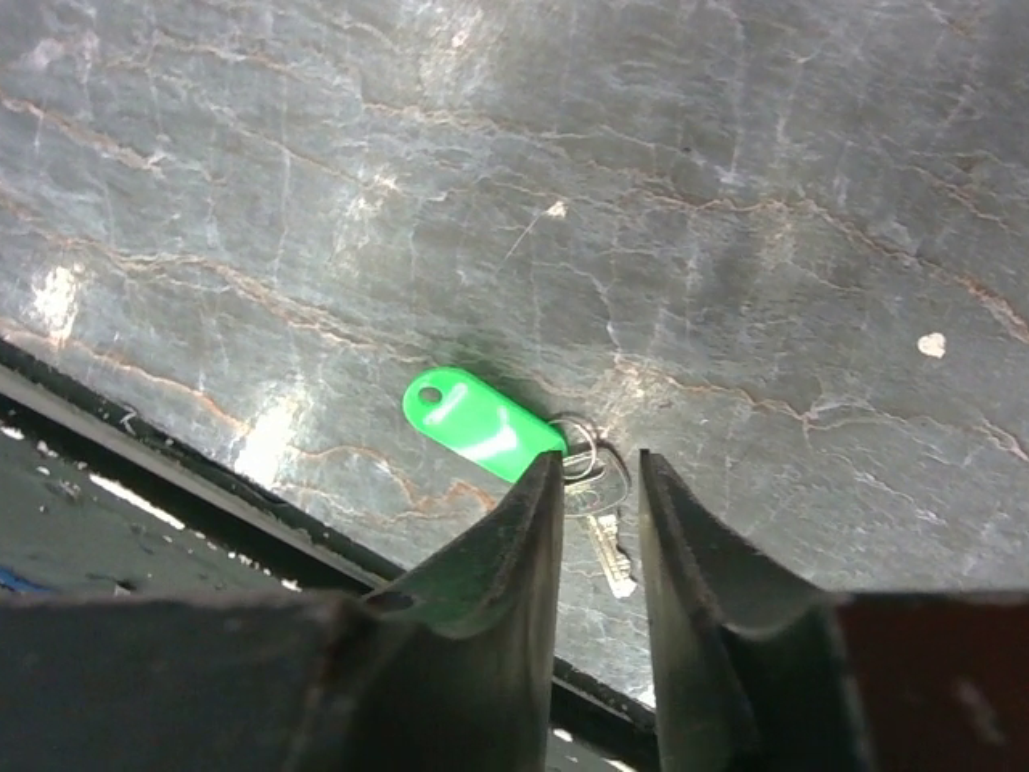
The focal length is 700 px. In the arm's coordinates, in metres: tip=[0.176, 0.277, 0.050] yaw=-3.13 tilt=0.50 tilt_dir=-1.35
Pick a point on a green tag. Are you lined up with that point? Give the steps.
Green tag: at (459, 410)
Where the gripper would land: (618, 397)
Error right in the picture: about -0.041 m
Error up in the picture: about -0.001 m
Picture right, in the arm's axes = (cos(yaw), sin(yaw)) = (cos(-3.13), sin(-3.13)) = (-1.000, -0.012)
Picture up, in the arm's axes = (-sin(yaw), cos(yaw)) = (0.012, -1.000)
Move = error right * picture right + error up * picture up = -0.041 * (-1.000, -0.012) + (-0.001) * (0.012, -1.000) = (0.041, 0.001) m
Target = tip + move = (0.176, 0.277) + (0.041, 0.001) = (0.217, 0.278) m
Distance to move = sqrt(0.041^2 + 0.001^2) = 0.041 m
Lined up (within 0.02 m)? 0.041 >= 0.02, so no
